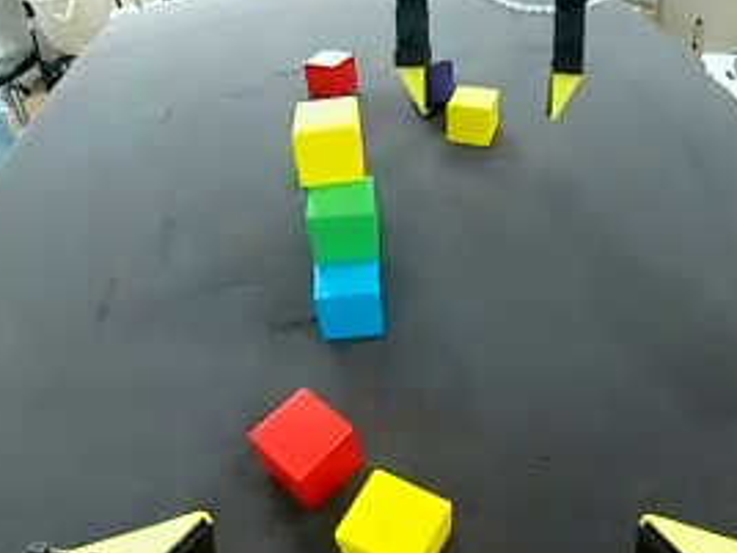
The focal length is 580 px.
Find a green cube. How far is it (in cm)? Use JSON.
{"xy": [336, 210], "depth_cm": 25.7}
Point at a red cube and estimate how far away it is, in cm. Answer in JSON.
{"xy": [306, 444], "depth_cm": 21.5}
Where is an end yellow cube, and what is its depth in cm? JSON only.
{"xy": [471, 114], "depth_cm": 37.7}
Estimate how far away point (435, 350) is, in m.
0.28
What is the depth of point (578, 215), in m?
0.34
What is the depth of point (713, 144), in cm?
39.6
